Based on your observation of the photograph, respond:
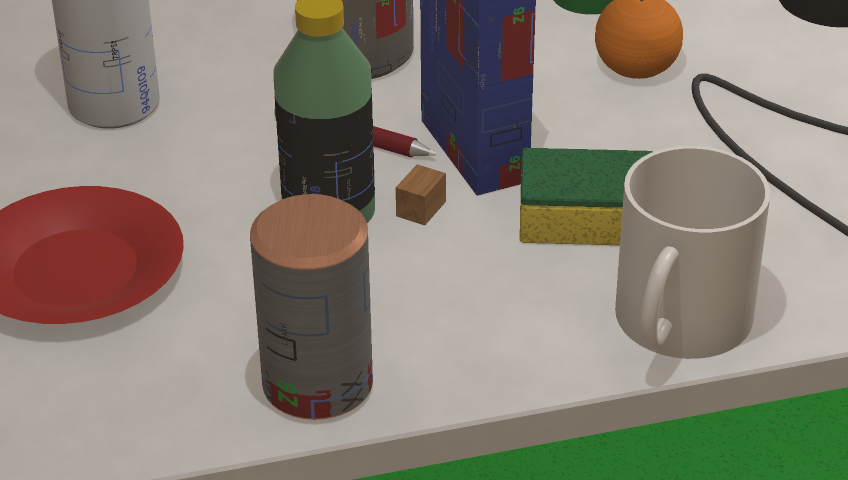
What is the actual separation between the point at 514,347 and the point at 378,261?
120 mm

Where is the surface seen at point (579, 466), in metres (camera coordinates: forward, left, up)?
(2.054, -0.171, -0.249)

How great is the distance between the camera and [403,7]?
1.36 m

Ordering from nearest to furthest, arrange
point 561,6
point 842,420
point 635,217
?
point 635,217
point 561,6
point 842,420

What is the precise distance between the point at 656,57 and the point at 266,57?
29.2cm

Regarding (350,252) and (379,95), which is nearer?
(350,252)

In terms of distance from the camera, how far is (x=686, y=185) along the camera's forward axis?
115.9 cm

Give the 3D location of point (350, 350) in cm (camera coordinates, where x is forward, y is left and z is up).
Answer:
(107.0, 4.2, -6.3)

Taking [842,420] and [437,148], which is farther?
[842,420]

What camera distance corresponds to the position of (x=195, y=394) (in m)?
1.11

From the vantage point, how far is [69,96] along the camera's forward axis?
1.33 m

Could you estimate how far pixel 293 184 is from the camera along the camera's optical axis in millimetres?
1216

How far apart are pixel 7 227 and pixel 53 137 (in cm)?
12.1

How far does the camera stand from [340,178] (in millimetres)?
1206

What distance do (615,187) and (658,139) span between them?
121 mm

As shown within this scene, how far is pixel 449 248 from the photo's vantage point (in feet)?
4.01

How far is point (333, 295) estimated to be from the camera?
103.7cm

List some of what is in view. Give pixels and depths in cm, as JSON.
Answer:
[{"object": "can", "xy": [313, 305], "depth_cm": 103.8}, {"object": "sponge", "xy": [573, 195], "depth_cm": 120.4}]
